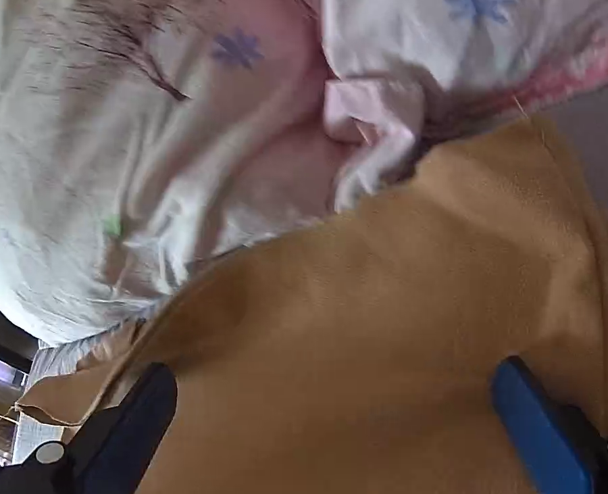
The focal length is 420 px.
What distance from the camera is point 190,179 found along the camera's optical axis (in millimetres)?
226

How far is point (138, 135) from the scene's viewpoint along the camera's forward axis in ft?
0.71

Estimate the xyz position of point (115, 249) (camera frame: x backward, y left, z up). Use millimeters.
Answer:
(-267, 130, -2)

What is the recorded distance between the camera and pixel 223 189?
224 millimetres

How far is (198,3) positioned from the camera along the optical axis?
181mm

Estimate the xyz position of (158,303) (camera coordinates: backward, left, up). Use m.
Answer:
(-0.328, 0.121, -0.047)

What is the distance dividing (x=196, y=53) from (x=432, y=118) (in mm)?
124

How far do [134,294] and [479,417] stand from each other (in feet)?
0.91

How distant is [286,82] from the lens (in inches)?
8.33

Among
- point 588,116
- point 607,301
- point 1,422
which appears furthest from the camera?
point 1,422

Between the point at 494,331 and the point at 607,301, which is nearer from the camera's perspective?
the point at 607,301

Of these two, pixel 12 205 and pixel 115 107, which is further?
pixel 12 205

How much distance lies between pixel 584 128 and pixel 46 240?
0.34 metres

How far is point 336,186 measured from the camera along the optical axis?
0.22 meters

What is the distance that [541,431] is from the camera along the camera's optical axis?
0.08m

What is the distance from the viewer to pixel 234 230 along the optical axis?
0.787 feet

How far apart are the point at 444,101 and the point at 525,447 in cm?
15.3

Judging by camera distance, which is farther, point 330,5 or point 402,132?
point 402,132

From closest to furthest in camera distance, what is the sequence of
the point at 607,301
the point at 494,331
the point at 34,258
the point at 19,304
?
the point at 607,301, the point at 494,331, the point at 34,258, the point at 19,304

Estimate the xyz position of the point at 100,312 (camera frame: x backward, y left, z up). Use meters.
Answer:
(-0.334, 0.180, -0.057)

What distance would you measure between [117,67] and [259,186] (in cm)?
10.5

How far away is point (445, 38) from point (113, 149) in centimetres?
18.6

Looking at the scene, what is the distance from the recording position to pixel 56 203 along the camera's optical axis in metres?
0.25
